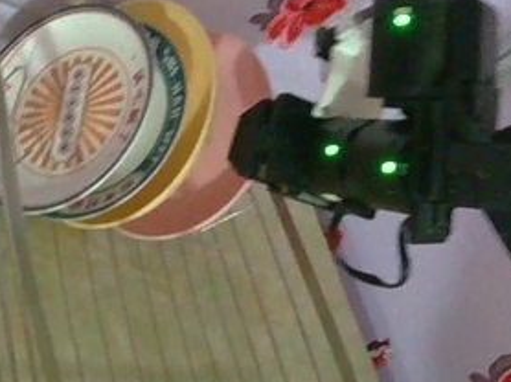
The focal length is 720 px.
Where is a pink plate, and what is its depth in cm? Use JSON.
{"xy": [210, 190], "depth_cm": 61.2}
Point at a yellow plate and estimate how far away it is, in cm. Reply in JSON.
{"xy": [170, 17], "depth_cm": 58.7}
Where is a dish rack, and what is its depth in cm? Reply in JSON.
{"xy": [129, 342], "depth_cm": 62.2}
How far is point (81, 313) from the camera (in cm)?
60.3
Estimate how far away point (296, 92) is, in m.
0.870
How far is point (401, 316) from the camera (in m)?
0.933
